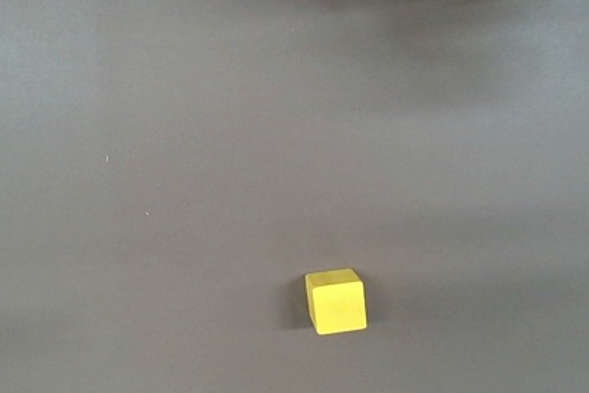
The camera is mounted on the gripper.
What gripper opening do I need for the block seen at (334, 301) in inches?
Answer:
2.2 inches
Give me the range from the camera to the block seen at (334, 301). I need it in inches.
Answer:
20.6 inches
